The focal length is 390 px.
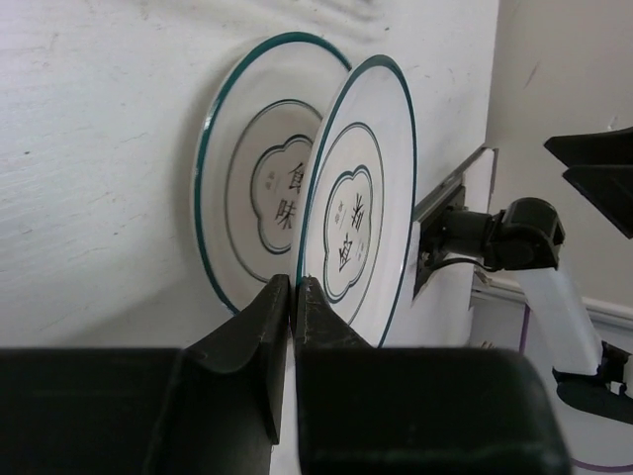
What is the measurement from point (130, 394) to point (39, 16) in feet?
0.496

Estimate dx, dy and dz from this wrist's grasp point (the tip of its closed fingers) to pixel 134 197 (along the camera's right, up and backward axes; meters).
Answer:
(-0.071, 0.036, -0.020)

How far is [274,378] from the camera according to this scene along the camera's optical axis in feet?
0.306

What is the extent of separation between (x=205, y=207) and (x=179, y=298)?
5.0cm

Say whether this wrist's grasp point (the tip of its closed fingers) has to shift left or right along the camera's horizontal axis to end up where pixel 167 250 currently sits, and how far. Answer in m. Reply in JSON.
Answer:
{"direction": "left", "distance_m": 0.064}

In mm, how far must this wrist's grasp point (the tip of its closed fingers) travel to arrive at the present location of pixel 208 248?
67

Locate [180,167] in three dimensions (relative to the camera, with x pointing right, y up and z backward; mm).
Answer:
(-62, 35, -186)

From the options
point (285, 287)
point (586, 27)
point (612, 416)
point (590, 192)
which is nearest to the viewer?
point (285, 287)

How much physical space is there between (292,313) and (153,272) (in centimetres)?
8.4

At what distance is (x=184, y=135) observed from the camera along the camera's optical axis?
184 millimetres

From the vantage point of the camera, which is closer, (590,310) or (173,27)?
(173,27)

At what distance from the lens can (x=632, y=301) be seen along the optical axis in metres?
0.725

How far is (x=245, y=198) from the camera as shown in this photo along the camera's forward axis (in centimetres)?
22.4

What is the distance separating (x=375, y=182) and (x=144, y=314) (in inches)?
5.46

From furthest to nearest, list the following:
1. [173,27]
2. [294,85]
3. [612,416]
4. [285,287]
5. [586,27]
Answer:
[586,27] > [612,416] > [294,85] > [173,27] > [285,287]

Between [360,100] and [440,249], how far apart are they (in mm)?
408

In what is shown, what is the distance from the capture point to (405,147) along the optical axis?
0.773ft

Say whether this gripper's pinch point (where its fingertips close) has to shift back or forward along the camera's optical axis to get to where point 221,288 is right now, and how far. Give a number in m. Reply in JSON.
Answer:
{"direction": "forward", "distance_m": 0.055}

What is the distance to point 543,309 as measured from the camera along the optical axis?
20.24 inches

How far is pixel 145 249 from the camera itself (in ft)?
0.587

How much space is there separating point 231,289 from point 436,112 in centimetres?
36.3

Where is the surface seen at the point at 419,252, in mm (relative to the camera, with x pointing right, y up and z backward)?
(141, -15, -493)

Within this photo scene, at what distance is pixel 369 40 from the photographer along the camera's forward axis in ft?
1.007

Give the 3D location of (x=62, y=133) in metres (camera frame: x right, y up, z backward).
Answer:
(-0.091, 0.040, -0.141)

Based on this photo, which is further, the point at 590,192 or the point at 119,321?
the point at 590,192

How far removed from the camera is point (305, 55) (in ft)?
0.777

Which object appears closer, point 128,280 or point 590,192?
point 128,280
